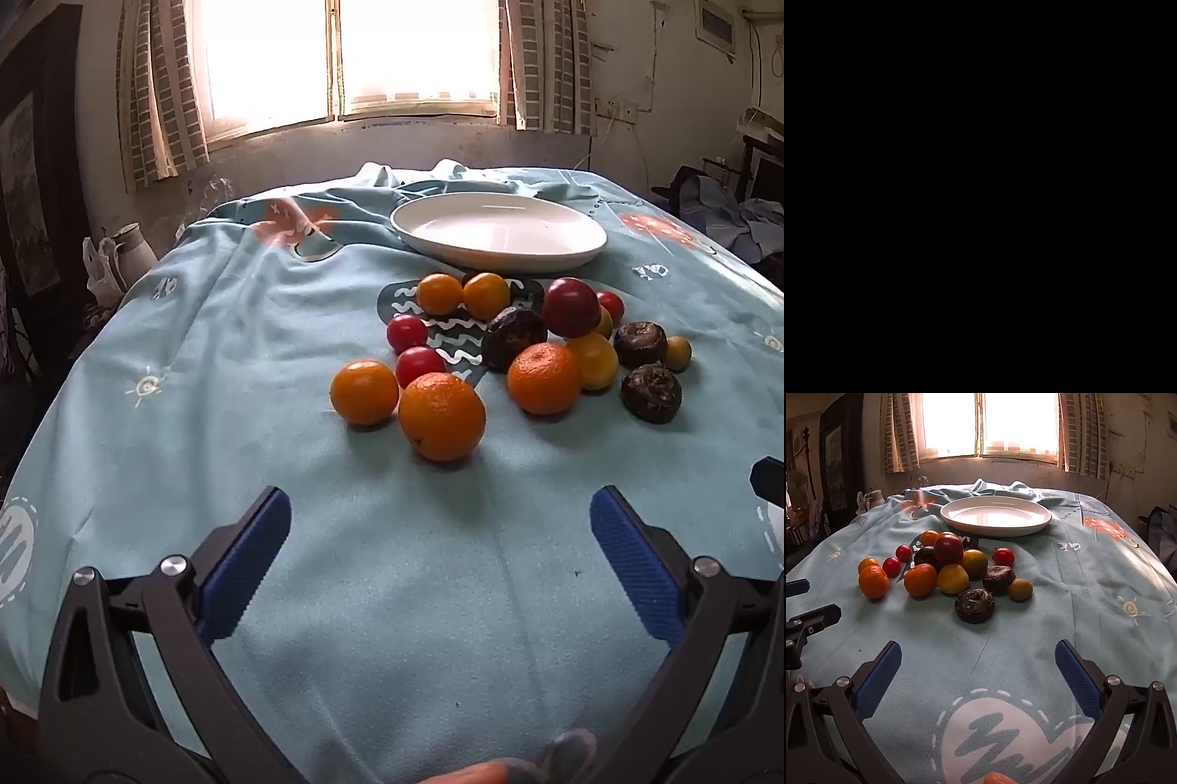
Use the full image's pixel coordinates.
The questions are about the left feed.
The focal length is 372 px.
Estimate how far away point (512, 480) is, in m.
0.183
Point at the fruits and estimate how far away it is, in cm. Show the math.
Location: (517, 350)
Opposite edges: (482, 359), (537, 314)
Apparent size = sqrt((537 - 482)^2 + (359 - 314)^2) = 71 px
Physical size: about 4.6 cm
Depth = focal length * physical size / apparent size = 372 * 4.6 / 71 = 24.1 cm
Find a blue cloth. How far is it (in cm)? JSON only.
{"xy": [258, 422], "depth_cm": 21.3}
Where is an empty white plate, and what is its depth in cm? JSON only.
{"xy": [498, 230], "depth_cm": 43.9}
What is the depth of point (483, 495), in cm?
17.6
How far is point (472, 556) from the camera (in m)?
0.149
